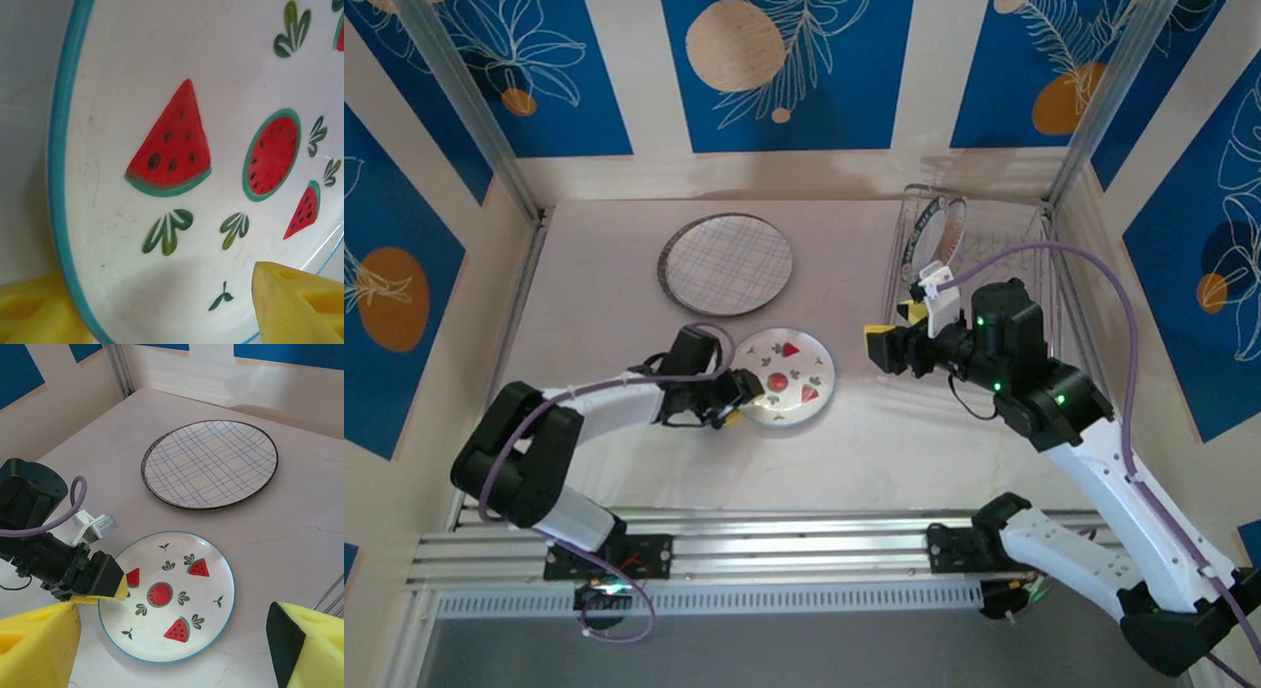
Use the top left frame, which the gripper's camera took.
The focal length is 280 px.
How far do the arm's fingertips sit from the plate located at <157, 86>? I'd put it at 6.1 centimeters.
